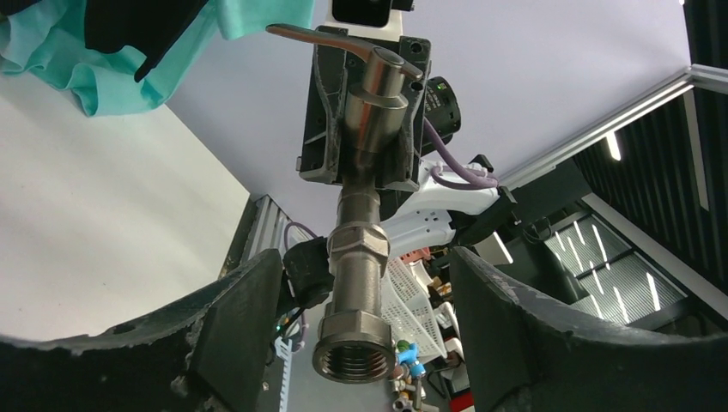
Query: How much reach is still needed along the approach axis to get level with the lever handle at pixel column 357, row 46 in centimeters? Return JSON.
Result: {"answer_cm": 8.4}
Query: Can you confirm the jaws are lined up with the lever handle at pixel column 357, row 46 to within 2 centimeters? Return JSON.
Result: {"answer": false}
